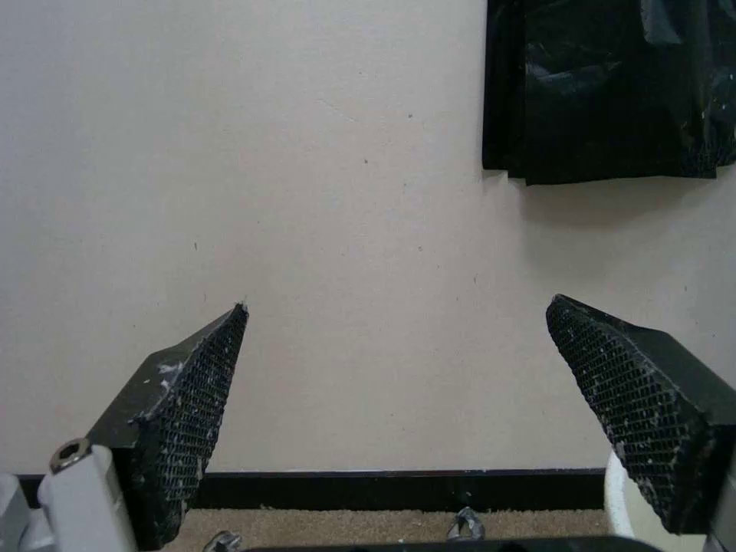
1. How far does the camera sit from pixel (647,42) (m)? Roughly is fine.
0.37
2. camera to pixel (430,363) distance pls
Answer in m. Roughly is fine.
0.56
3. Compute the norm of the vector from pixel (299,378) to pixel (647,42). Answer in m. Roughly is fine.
0.53
